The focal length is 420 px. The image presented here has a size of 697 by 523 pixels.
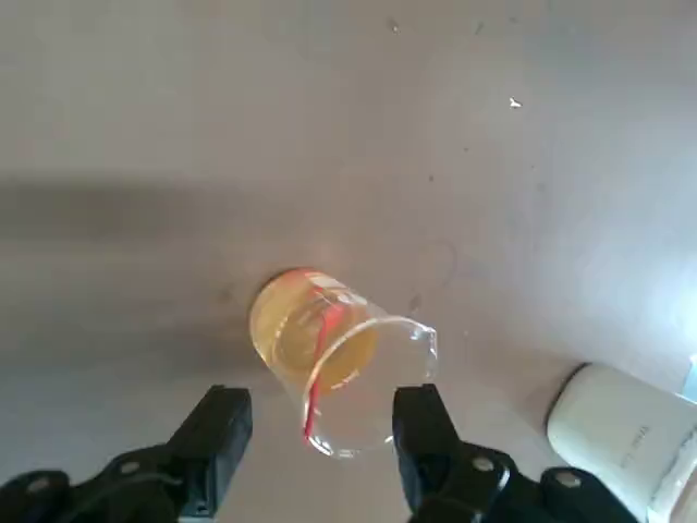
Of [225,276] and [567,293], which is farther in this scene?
[567,293]

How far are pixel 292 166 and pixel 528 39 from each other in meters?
0.21

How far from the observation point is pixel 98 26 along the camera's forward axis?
0.622 ft

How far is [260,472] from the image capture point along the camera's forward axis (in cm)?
30.8

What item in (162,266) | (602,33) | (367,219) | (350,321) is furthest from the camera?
(602,33)

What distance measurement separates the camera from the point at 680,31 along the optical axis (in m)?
0.40

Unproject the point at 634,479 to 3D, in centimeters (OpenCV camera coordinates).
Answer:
(27.0, 20.4, 39.9)

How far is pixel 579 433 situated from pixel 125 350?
45.1 centimetres

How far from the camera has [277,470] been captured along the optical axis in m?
0.32

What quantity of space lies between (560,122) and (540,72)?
0.162 feet

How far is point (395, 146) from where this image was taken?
0.929ft

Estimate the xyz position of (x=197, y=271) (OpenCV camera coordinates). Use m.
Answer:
(-0.089, 0.003, 0.244)

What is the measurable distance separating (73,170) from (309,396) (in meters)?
0.15

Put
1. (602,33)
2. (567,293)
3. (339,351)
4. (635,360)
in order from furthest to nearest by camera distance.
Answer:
(635,360) > (567,293) > (602,33) > (339,351)

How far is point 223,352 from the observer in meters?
0.27

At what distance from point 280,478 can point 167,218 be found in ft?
0.70

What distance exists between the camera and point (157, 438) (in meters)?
0.26

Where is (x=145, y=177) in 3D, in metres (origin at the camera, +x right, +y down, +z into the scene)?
(-0.106, -0.046, 0.216)

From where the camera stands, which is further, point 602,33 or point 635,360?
point 635,360

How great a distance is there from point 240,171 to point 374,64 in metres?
0.11

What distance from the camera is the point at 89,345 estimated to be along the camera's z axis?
22.7 centimetres

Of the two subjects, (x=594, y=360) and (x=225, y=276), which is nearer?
(x=225, y=276)

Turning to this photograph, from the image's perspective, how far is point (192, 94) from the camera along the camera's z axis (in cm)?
21.6
